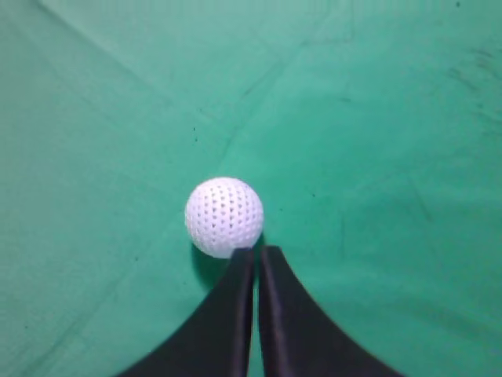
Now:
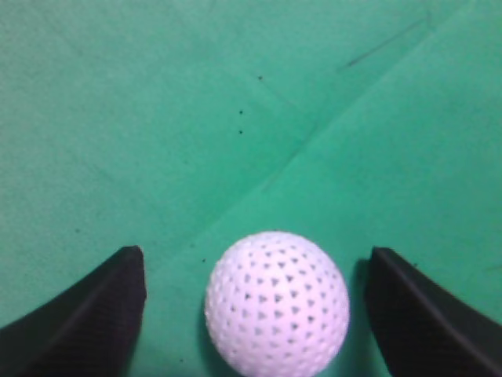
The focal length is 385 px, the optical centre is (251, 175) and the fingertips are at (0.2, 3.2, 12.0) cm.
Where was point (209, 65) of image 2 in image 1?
[174, 108]
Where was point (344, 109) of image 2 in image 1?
[250, 116]
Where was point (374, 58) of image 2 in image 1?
[259, 87]
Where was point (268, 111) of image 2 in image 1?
[208, 125]
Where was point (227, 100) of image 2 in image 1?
[185, 125]
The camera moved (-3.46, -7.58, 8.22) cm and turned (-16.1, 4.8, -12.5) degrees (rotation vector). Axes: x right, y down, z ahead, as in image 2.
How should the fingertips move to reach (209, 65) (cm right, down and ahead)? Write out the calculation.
In image 1: (174, 108)
Lens distortion: small
Without the rotation = (174, 108) rotated by (16.1, -4.8, 12.5) degrees = (161, -36)
Parallax in y = -36 - 65 = -101 px
Pixels from centre = -36 - 175 = -211 px
Depth = (focal length × move down - pixels from centre × move ahead) / parallax = (385 × (-7.58) - (-211) × 8.22) / (-101) = (-2918.3 - (-1734.42)) / (-101) = -1183.88 / (-101) = 11.7 cm
Right of the camera = (x - centre x) × depth / focal length = (209 - 251) × 11.7 / 385 = -1.3 cm
Down from the camera = (y - centre y) × depth / focal length = (65 - 175) × 11.7 / 385 = -3.3 cm
From the fingertips = (right, down, depth) - fingertips = (-1.3, -3.3, 11.7) - (0.2, 3.2, 12.0) = (-1.5, -6.5, -0.3) cm
Between the fingers? no
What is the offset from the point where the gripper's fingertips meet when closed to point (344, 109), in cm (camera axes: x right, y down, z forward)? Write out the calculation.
In image 1: (250, 116)
Lens distortion: small
Without the rotation = (250, 116) rotated by (16.1, -4.8, 12.5) degrees = (243, -5)
Parallax in y = -5 - 109 = -114 px
Pixels from centre = -5 - 175 = -180 px
Depth = (focal length × move down - pixels from centre × move ahead) / parallax = (385 × (-7.58) - (-180) × 8.22) / (-114) = (-2918.3 - (-1479.6)) / (-114) = -1438.7 / (-114) = 12.6 cm
Right of the camera = (x - centre x) × depth / focal length = (344 - 251) × 12.6 / 385 = 3.0 cm
Down from the camera = (y - centre y) × depth / focal length = (109 - 175) × 12.6 / 385 = -2.2 cm
From the fingertips = (right, down, depth) - fingertips = (3.0, -2.2, 12.6) - (0.2, 3.2, 12.0) = (2.8, -5.4, 0.6) cm
Between the fingers? no
